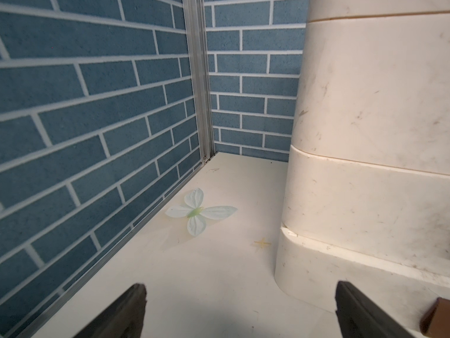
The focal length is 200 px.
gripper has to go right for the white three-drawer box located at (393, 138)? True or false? True.
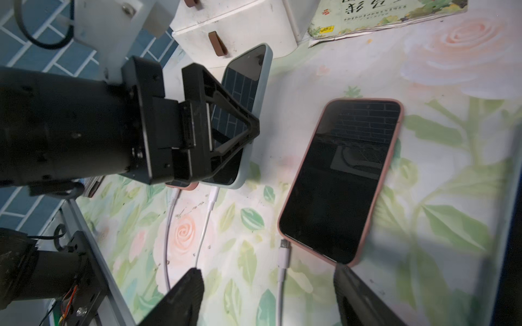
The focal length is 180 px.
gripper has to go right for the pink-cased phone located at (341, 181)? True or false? True.
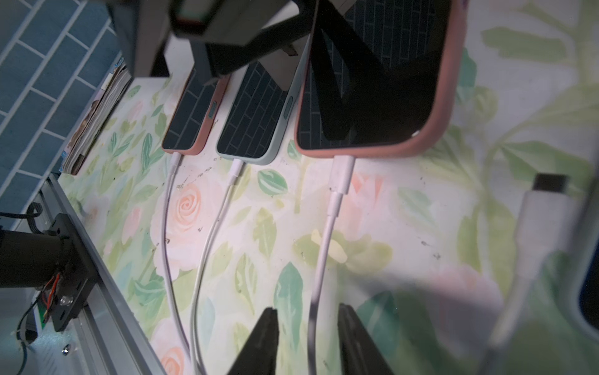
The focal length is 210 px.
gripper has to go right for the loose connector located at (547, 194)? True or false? True.
